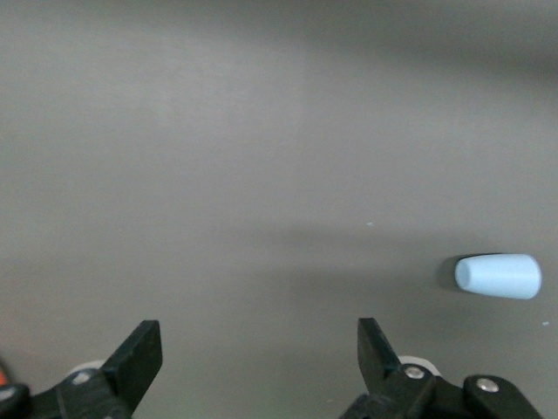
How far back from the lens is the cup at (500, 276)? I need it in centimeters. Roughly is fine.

55

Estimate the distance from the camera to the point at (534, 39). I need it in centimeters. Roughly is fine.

53

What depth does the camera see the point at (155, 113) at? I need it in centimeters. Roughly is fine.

51

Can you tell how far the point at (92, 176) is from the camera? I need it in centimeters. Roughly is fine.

53

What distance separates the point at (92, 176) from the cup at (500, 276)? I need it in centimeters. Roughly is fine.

67

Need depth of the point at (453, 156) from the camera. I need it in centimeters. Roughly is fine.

56

